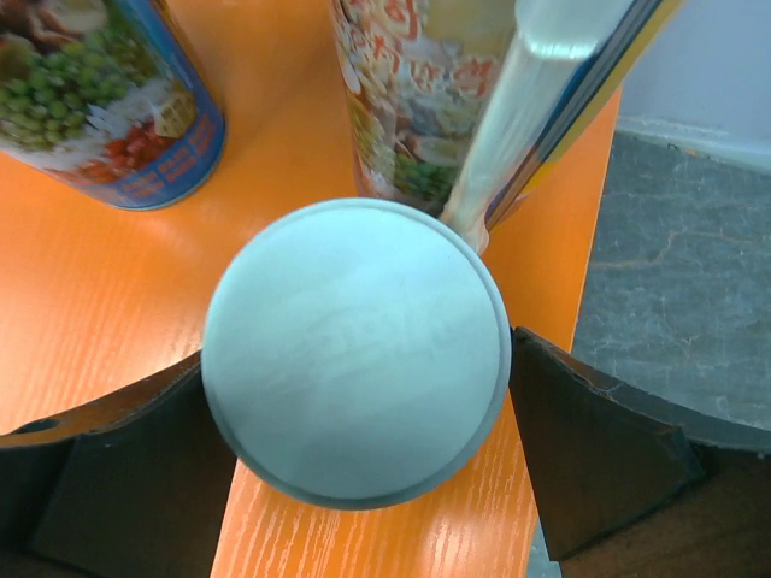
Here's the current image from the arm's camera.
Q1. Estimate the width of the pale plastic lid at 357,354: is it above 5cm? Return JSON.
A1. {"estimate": true}

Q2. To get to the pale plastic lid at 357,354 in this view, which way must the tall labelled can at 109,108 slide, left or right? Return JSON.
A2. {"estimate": "right"}

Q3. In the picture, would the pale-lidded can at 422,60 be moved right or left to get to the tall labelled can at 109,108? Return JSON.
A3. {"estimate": "left"}

